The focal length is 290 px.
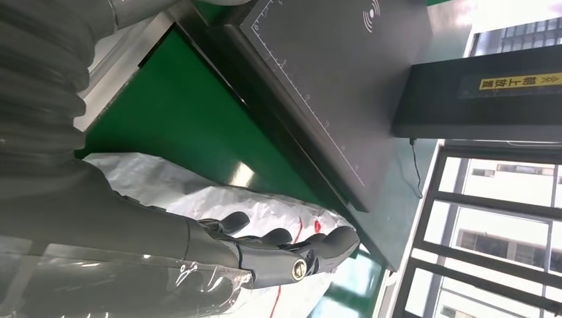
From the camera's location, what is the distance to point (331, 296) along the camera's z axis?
1.821 ft

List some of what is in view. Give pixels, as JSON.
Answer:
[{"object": "bag", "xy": [191, 199]}]
